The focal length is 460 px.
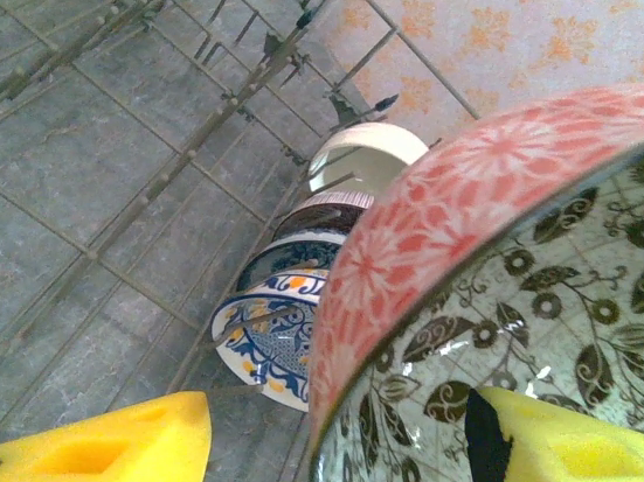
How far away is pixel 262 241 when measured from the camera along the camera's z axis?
41.0 cm

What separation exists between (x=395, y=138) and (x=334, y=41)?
38.5 cm

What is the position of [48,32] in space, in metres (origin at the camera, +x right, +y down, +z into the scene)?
(-0.219, -0.167, 0.369)

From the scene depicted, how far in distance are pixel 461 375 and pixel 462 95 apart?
1.755 feet

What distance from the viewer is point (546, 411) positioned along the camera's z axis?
0.252 ft

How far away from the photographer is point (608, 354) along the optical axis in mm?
130

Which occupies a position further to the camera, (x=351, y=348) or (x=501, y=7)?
(x=501, y=7)

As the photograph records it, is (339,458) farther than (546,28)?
No

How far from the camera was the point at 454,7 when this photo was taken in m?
0.560

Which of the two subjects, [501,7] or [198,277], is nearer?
[198,277]

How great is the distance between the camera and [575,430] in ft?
0.230

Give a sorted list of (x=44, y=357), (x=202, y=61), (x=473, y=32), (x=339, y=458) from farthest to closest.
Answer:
(x=473, y=32) > (x=202, y=61) > (x=44, y=357) > (x=339, y=458)

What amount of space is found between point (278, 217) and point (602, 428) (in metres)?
0.373

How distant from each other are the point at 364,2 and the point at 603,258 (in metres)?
0.602

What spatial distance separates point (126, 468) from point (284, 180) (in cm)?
40.6

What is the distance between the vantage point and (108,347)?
0.300 meters

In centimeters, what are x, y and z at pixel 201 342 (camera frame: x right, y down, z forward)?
(-8.8, 7.5, 33.8)

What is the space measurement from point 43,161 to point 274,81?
0.267 meters

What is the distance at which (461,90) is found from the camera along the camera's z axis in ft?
1.952

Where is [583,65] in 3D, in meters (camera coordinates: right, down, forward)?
(0.294, -0.196, 0.505)

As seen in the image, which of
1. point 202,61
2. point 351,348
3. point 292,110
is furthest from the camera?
point 292,110

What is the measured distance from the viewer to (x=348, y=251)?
0.082 metres

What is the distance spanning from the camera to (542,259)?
0.413 ft
